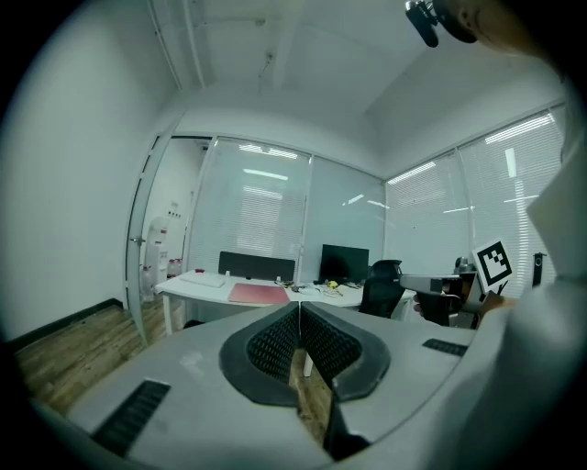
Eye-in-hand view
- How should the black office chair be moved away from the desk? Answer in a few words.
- Pull it back by its backrest.
- camera to point [232, 208] distance pls
- 1.38 m.
- By what amount is point [394, 162] deeper than the point seen at [260, 294]?
- 0.70 m.
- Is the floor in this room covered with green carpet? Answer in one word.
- No
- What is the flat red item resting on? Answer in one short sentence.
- The flat red item is resting on the white desk.
- If you measured straight from point [288, 113] to the point seen at [260, 294] with a ruler, what would you get?
- 2.25 m.
